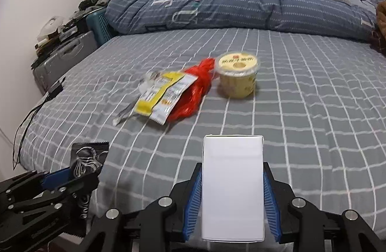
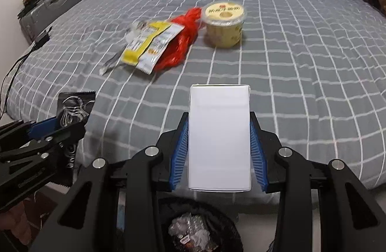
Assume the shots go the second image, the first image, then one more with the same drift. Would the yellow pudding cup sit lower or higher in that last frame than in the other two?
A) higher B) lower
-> B) lower
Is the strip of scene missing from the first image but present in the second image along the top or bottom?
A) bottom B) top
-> A) bottom
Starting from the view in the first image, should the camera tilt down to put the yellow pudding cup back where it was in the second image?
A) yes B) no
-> A) yes
